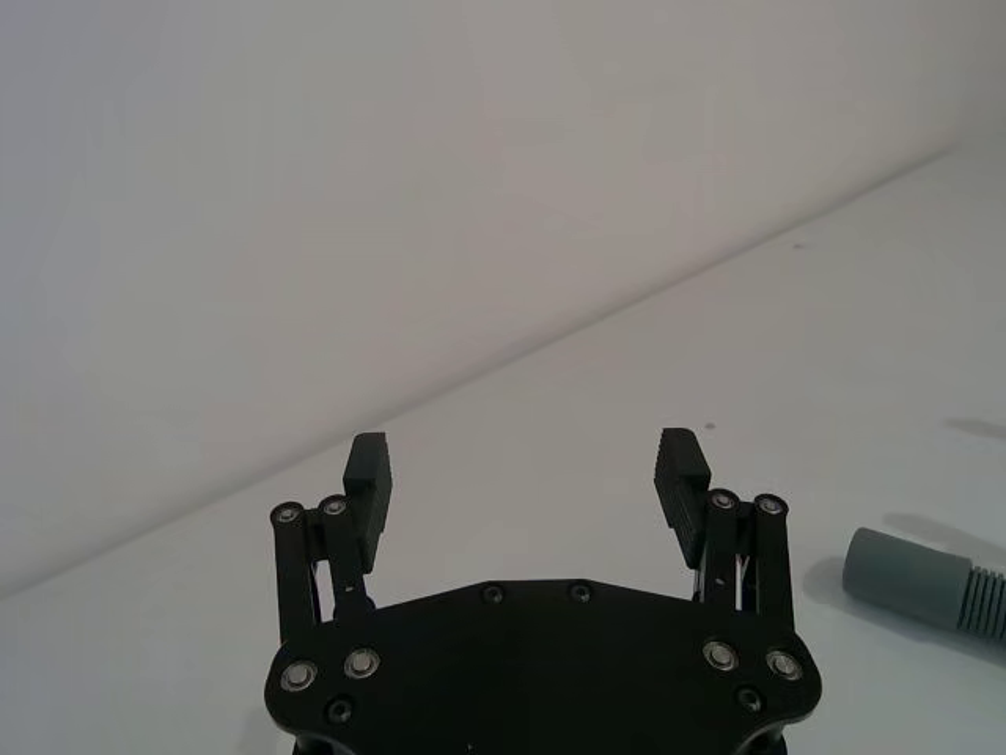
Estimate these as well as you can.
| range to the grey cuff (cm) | 22 |
